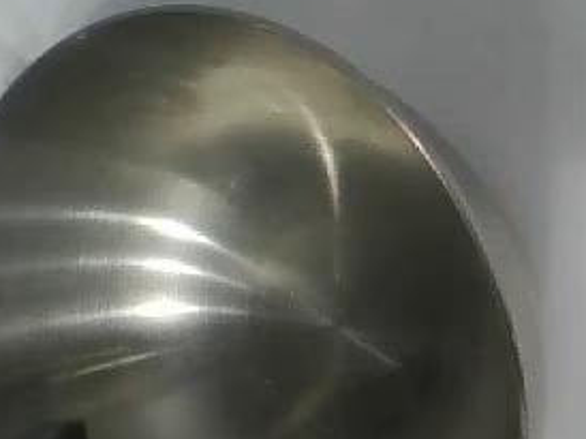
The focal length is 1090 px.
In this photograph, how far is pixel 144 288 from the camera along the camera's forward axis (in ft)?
1.205

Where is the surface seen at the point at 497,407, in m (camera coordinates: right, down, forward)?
(0.060, 0.055, 0.319)

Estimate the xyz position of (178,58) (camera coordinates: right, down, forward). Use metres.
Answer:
(-0.033, -0.047, 0.322)

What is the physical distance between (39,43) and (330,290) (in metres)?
0.155

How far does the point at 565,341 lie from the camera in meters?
0.320

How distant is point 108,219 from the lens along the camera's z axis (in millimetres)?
357

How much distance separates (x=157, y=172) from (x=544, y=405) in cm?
14.2

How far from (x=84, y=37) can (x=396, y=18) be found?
0.326ft

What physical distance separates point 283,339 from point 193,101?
8.3 centimetres

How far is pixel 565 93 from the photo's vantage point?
1.042 ft

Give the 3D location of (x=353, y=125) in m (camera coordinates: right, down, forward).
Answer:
(0.019, -0.029, 0.340)

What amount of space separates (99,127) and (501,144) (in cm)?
12.3

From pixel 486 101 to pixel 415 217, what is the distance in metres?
0.041

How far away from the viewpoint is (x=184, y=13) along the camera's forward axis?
0.296 m

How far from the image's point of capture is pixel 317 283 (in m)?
0.356

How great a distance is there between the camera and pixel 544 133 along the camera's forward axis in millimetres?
321

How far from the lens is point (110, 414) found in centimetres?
36.4

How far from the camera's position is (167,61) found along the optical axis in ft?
1.058
